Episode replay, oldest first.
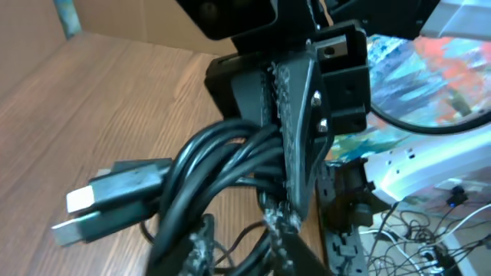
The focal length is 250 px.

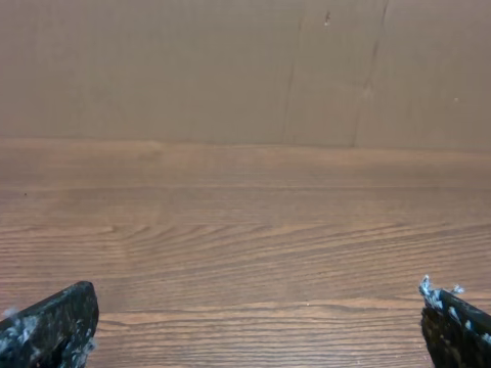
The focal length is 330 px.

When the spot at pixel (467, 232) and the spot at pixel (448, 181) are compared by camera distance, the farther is the spot at pixel (448, 181).
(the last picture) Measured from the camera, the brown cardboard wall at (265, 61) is 56.4 centimeters away.
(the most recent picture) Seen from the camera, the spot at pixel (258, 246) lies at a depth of 37.5 centimeters.
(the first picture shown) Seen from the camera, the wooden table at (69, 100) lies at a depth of 60.3 centimeters.
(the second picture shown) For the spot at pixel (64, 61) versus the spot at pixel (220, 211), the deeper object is the spot at pixel (64, 61).
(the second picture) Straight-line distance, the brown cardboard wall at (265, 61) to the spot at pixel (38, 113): 38.7 centimeters.
